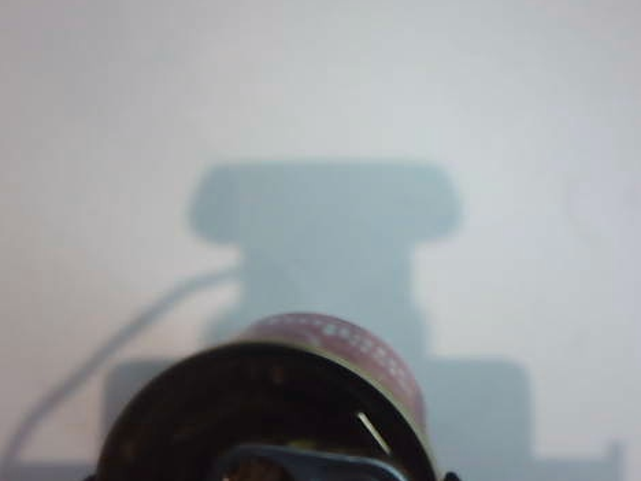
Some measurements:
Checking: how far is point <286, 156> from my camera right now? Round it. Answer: roughly 21 cm
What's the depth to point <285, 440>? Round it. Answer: roughly 9 cm
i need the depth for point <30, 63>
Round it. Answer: roughly 21 cm
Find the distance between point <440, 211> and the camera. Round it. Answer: roughly 20 cm
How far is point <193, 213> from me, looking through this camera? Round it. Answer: roughly 20 cm
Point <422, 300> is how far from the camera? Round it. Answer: roughly 20 cm
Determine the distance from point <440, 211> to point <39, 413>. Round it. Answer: roughly 14 cm
